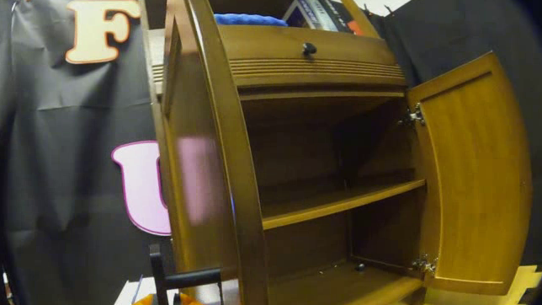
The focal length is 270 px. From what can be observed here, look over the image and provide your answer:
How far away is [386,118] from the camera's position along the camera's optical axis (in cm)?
62.2

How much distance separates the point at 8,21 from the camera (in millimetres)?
410

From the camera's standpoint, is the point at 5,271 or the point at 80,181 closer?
the point at 5,271

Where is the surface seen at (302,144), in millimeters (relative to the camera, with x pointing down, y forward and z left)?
(-26, 766, -91)

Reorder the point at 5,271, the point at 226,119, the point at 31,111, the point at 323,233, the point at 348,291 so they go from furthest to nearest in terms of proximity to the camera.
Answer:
the point at 323,233
the point at 348,291
the point at 31,111
the point at 5,271
the point at 226,119

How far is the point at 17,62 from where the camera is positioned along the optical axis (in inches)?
17.33

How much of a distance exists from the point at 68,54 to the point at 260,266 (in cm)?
79.4

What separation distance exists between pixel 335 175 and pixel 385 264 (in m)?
0.34

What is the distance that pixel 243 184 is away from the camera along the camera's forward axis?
156 millimetres

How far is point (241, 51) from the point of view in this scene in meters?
0.40

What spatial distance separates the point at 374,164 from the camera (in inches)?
27.15

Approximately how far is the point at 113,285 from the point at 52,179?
1.143 feet

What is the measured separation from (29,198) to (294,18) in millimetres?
887

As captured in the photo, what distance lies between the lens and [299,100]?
0.44 metres

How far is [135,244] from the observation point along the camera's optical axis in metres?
0.57

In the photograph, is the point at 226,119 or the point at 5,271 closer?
the point at 226,119

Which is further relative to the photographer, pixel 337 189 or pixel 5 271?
pixel 337 189

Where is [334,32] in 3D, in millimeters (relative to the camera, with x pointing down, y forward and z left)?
(-272, 501, -154)

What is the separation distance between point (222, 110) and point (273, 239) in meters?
0.62

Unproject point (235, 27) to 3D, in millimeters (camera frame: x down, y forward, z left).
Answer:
(-242, 417, 42)

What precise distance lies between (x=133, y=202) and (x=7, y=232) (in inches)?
12.69

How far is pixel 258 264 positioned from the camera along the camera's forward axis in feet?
0.48

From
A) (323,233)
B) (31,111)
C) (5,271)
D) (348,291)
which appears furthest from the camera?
(323,233)
